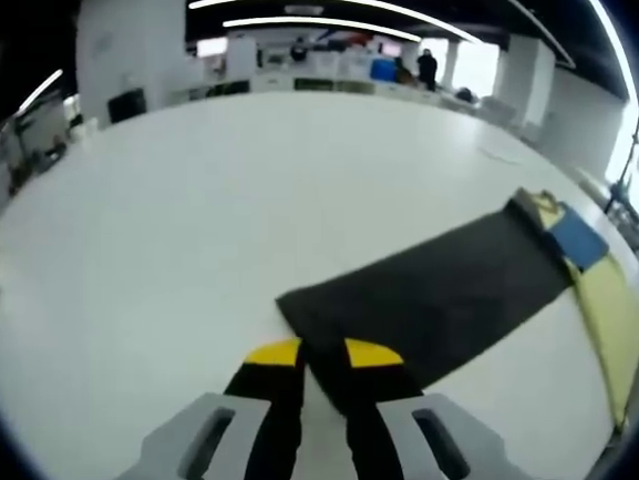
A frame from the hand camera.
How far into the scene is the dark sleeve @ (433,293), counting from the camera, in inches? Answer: 5.8 inches
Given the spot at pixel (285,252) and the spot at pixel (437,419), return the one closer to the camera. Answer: The spot at pixel (437,419)
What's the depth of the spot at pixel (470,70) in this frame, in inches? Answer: 133.9 inches
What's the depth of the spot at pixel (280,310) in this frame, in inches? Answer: 5.3 inches
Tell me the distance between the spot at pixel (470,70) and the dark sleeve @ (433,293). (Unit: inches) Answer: 235.8 inches
